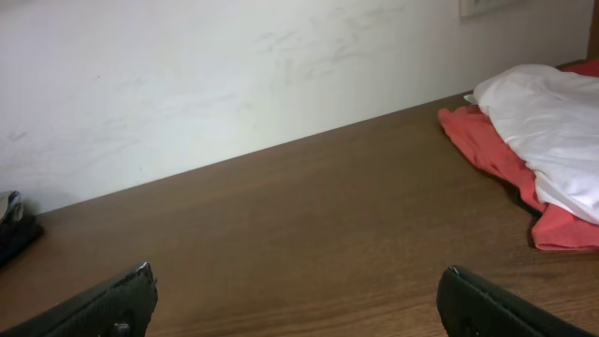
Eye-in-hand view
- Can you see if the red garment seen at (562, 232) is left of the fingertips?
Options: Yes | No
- No
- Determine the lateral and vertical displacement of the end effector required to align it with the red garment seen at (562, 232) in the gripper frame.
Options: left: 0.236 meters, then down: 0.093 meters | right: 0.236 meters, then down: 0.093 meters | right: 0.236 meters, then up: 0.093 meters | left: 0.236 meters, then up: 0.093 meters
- right: 0.236 meters, then down: 0.093 meters
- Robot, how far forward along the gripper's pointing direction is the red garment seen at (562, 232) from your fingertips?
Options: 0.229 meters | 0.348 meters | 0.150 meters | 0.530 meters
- 0.150 meters
